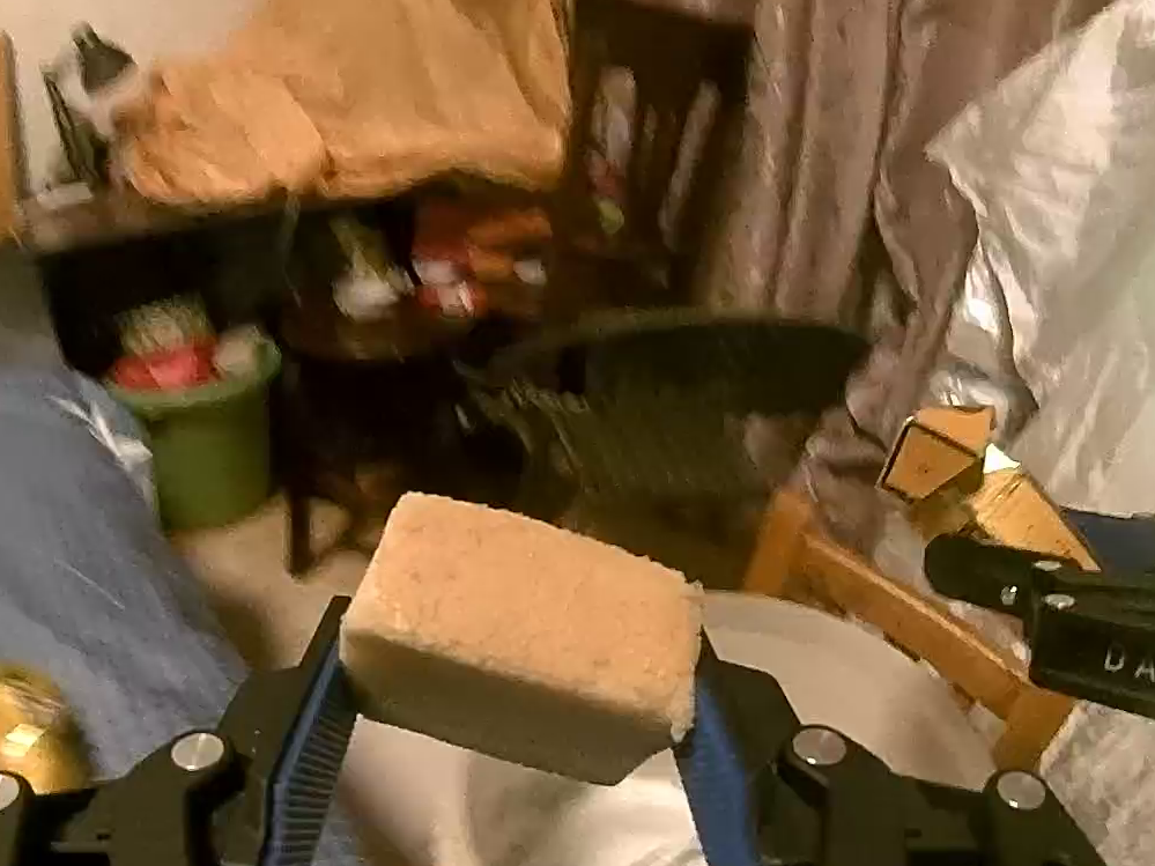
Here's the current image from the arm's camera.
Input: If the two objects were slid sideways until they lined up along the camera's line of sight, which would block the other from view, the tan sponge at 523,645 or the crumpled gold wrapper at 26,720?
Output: the tan sponge
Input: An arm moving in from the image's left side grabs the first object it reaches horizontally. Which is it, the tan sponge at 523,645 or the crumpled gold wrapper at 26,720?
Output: the crumpled gold wrapper
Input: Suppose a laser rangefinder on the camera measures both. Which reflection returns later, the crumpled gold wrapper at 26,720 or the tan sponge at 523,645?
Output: the crumpled gold wrapper
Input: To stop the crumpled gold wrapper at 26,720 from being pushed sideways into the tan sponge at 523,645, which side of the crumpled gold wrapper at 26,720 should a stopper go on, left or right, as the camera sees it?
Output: right
